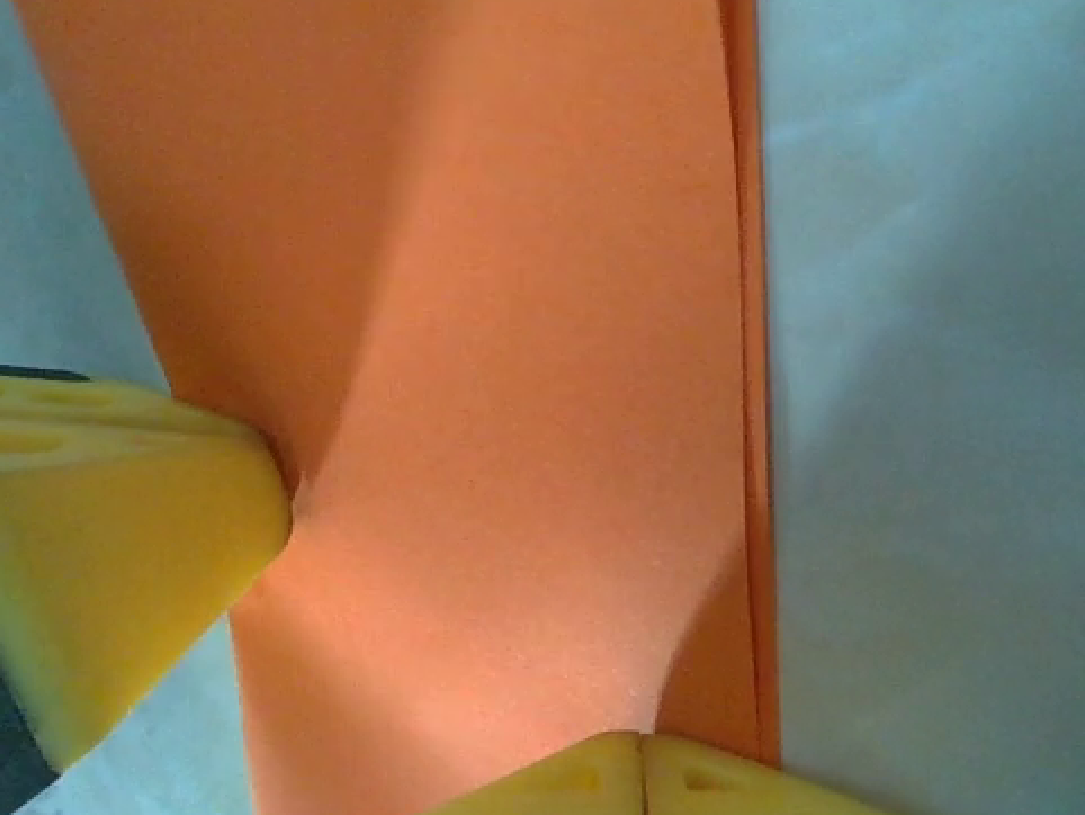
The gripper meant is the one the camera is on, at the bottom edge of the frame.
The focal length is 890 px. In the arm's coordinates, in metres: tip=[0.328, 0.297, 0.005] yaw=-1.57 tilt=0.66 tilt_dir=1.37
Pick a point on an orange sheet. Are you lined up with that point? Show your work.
Orange sheet: pixel (422, 151)
Spot straight below the gripper: (645, 778)
Offset right in the picture ≈ -0.026 m
Offset up in the picture ≈ 0.063 m
Picture right, in the arm's axes = (cos(yaw), sin(yaw)) = (cos(-1.57), sin(-1.57)) = (0.001, -1.000)
Picture up, in the arm's axes = (-sin(yaw), cos(yaw)) = (1.000, 0.001)
Move = offset right * picture right + offset up * picture up = -0.026 * (0.001, -1.000) + 0.063 * (1.000, 0.001) = (0.063, 0.026) m
New position = tip + move = (0.328, 0.297) + (0.063, 0.026) = (0.391, 0.323) m
Length of the move = sqrt(0.063^2 + 0.026^2) = 0.068 m
Lined up (within 0.02 m)? 0.068 >= 0.02, so no
